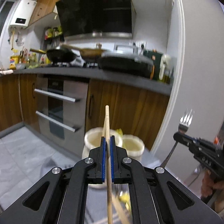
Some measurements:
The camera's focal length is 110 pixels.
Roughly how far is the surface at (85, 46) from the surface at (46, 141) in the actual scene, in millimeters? roughly 1207 millimeters
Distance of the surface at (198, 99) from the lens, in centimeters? roughly 29.9 centimeters
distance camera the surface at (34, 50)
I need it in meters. roughly 0.658 meters
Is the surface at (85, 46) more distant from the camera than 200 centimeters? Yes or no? no
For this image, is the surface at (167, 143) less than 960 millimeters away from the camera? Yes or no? yes
